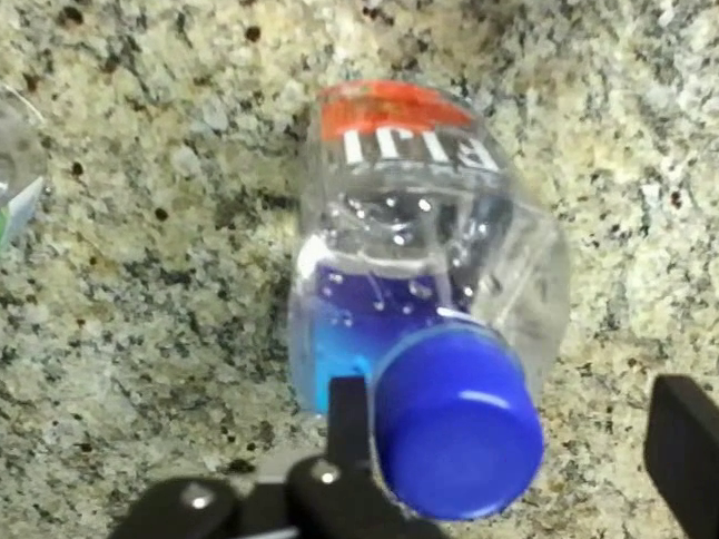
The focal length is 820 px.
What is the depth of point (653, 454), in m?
0.166
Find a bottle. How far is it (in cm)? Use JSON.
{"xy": [431, 261], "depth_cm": 16.9}
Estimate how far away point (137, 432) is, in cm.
35.5
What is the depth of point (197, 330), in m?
0.332
